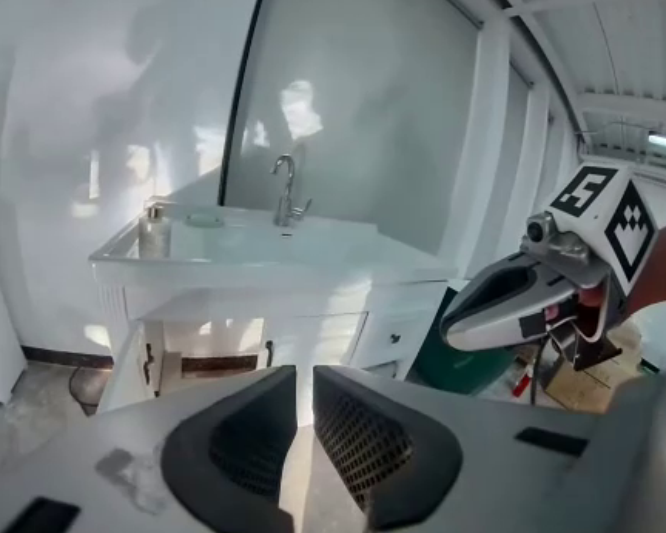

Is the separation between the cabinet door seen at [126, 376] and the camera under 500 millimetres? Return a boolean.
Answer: true
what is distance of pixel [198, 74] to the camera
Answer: approx. 567 millimetres
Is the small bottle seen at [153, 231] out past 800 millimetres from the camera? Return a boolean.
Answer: false
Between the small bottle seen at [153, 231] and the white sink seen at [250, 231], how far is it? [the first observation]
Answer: approx. 381 millimetres
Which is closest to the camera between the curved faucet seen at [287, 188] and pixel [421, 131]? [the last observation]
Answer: the curved faucet seen at [287, 188]
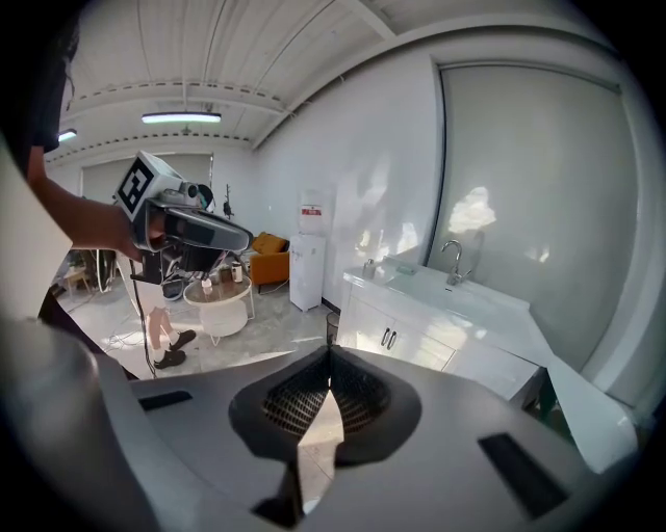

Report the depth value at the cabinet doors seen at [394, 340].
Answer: approx. 720 millimetres
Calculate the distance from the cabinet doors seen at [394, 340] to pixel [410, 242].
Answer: approx. 681 millimetres
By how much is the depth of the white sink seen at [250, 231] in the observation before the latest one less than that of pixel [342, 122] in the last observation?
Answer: 545 millimetres
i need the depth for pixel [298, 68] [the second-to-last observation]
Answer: approx. 832 millimetres
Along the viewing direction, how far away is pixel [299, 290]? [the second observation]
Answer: approx. 1786 millimetres
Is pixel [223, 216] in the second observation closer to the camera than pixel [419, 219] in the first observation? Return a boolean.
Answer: false
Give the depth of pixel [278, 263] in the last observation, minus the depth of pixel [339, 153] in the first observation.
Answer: 1049 millimetres
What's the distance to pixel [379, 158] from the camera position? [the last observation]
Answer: approx. 1099 millimetres
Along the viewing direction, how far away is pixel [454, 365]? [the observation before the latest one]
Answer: approx. 1184 millimetres
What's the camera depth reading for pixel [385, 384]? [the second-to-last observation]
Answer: approx. 84 millimetres
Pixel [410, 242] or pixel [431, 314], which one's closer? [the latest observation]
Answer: pixel [431, 314]
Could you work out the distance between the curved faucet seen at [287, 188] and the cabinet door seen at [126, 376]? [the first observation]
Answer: approx. 757 millimetres
